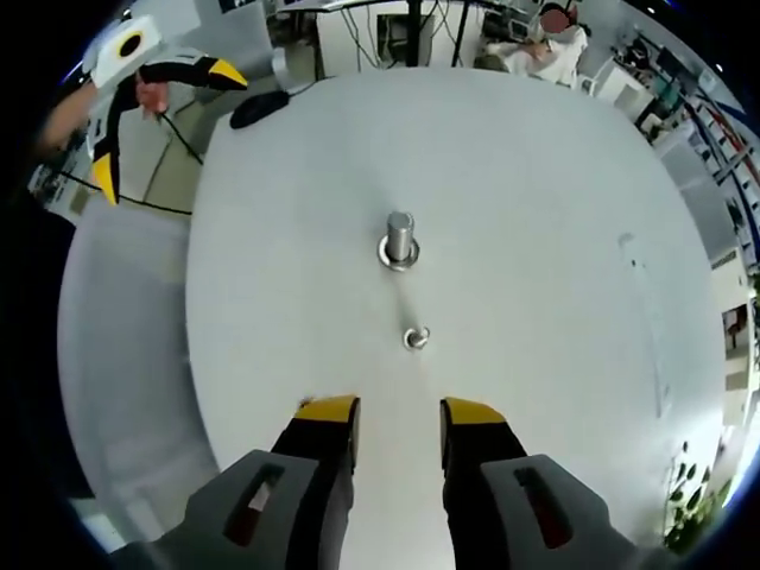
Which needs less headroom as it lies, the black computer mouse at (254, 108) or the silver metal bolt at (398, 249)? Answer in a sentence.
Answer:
The black computer mouse is less tall.
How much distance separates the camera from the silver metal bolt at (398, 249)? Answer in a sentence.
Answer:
It's 200 millimeters away.
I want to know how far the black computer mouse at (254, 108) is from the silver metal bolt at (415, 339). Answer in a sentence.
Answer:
My estimate is 421 millimeters.
